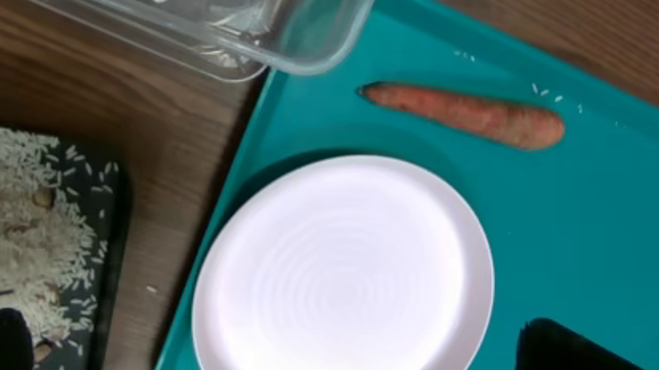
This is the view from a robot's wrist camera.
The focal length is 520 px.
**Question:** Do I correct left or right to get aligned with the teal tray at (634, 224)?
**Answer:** Right.

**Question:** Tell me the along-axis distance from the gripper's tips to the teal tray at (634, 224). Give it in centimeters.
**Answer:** 23.3 centimeters.

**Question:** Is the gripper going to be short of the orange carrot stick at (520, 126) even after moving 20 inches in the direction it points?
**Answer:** No.

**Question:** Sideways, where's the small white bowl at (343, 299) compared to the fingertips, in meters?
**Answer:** 0.042 meters to the right.

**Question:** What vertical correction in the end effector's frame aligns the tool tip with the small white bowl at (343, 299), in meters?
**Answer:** 0.149 meters down.

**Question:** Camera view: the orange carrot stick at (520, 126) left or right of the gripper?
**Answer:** Right.

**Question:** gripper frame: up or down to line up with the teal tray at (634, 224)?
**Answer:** Down.

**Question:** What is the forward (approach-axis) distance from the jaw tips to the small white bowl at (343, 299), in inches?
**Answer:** 7.0 inches.

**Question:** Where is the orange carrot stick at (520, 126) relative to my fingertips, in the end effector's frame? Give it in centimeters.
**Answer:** 14.2 centimeters to the right, 4.5 centimeters down, 20.6 centimeters forward.

